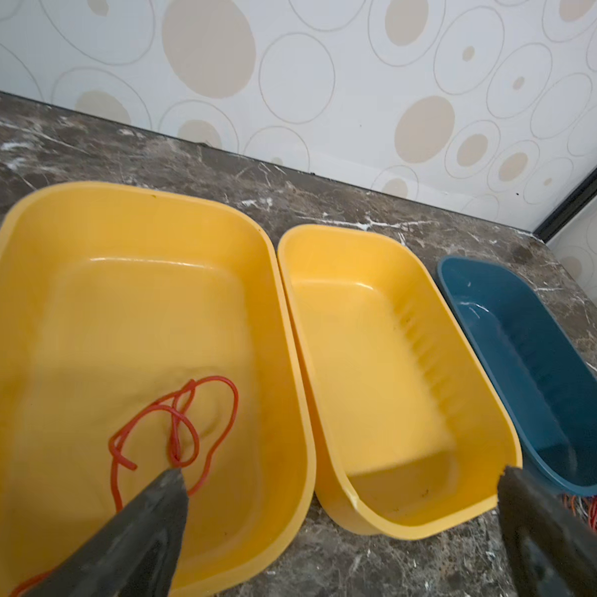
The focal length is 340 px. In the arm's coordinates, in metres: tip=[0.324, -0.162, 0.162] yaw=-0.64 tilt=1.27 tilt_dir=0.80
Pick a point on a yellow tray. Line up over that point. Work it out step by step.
Yellow tray: pixel (416, 438)
Spot straight below the gripper: (258, 552)
Error right in the image: about 0.142 m
Error up in the image: about 0.096 m
Image right, in the arm's axes = (cos(yaw), sin(yaw)) = (cos(-0.64), sin(-0.64)) = (0.802, -0.597)
Image up, in the arm's axes = (-sin(yaw), cos(yaw)) = (0.597, 0.802)
Move = error right * image right + error up * image up = 0.142 * (0.802, -0.597) + 0.096 * (0.597, 0.802) = (0.171, -0.008) m
New position = tip + move = (0.324, -0.162) + (0.171, -0.008) = (0.495, -0.170) m
Distance to move = sqrt(0.171^2 + (-0.008)^2) = 0.171 m
Already lined up (within 0.02 m)? 0.171 >= 0.02, so no
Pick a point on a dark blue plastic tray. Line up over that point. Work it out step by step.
Dark blue plastic tray: pixel (579, 446)
Spot straight below the gripper: (258, 552)
Error right in the image: about 0.340 m
Error up in the image: about 0.115 m
Image right, in the arm's axes = (cos(yaw), sin(yaw)) = (cos(-0.64), sin(-0.64)) = (0.802, -0.597)
Image up, in the arm's axes = (-sin(yaw), cos(yaw)) = (0.597, 0.802)
Move = error right * image right + error up * image up = 0.340 * (0.802, -0.597) + 0.115 * (0.597, 0.802) = (0.341, -0.111) m
New position = tip + move = (0.324, -0.162) + (0.341, -0.111) = (0.665, -0.273) m
Distance to move = sqrt(0.341^2 + (-0.111)^2) = 0.359 m
Already lined up (within 0.02 m)? 0.359 >= 0.02, so no
